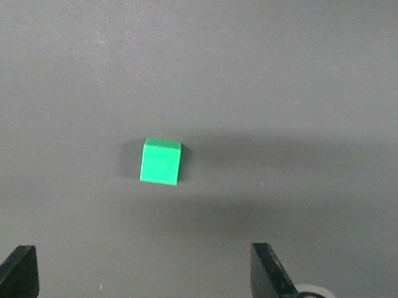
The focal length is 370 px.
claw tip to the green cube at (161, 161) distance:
18.3 centimetres
